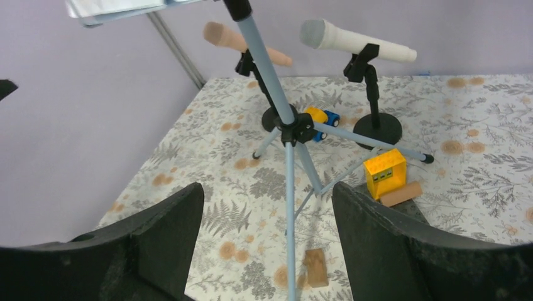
With pixel rows counted downward from the top edge, which has the larger row number, the small brown wooden block at <315, 258> or the white microphone?
Answer:
the small brown wooden block
In a NumPy image array indexed as img[row, col] with row 0 at the top, is the row index of the white microphone smaller than that of the small brown wooden block at <315, 258>?
Answer:
yes
Could a small rightward step, from the camera's view, help line the gripper up with the white microphone?
Answer:
yes
